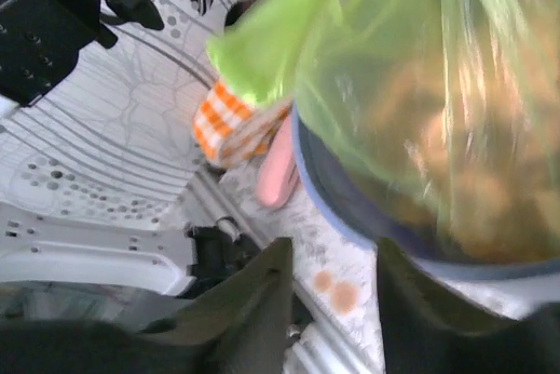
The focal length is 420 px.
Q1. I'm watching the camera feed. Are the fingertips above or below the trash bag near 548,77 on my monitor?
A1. Below

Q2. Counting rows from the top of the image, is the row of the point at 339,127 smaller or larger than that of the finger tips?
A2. Smaller

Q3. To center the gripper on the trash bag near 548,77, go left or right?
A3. Right

